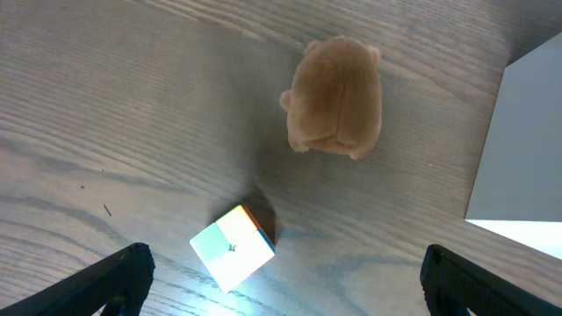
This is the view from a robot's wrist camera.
1. If a robot told to pick up whichever of the small multicoloured cube at pixel x=233, y=246 or the plush is on the left grabbed the wrong one, which did it grab?
the plush
2. To slide the plush away from the small multicoloured cube at pixel x=233, y=246, which way should I push it, right or left, from the camera's view?
right
3. Ranked by vertical place in the image, with rank 1 nearest the top edge, which of the plush or the small multicoloured cube at pixel x=233, y=246 has the higher-numbered rank?
the small multicoloured cube
